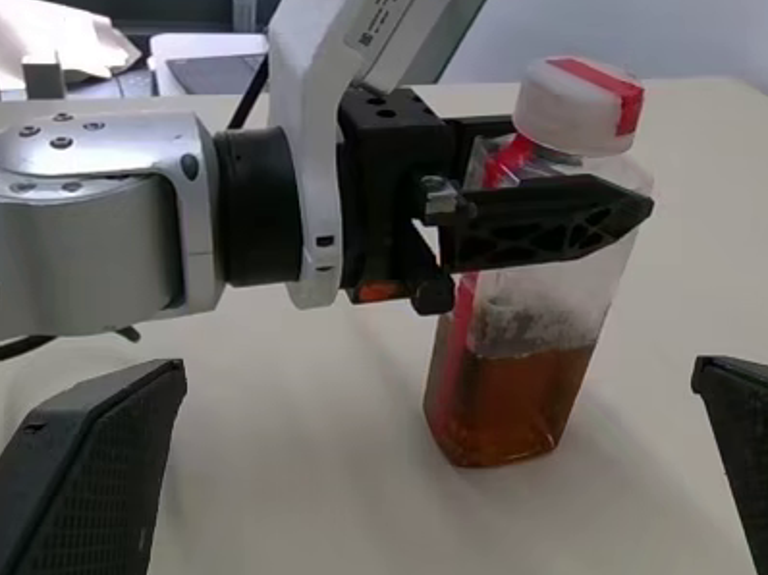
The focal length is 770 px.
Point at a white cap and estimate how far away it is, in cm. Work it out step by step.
Position in the image: (577, 107)
Endpoints: (519, 91), (637, 122)
Apparent size = √((637 − 519)² + (122 − 91)²) = 122 px
Actual size ≈ 3.6 cm
Depth = focal length × actual size ÷ apparent size = 770 × 3.6 ÷ 122 = 22.7 cm
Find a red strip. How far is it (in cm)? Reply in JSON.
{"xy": [630, 93], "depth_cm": 22.0}
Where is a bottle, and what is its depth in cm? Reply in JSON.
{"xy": [518, 340], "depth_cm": 27.5}
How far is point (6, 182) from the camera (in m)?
0.20
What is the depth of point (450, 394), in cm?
30.0
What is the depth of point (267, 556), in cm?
27.5
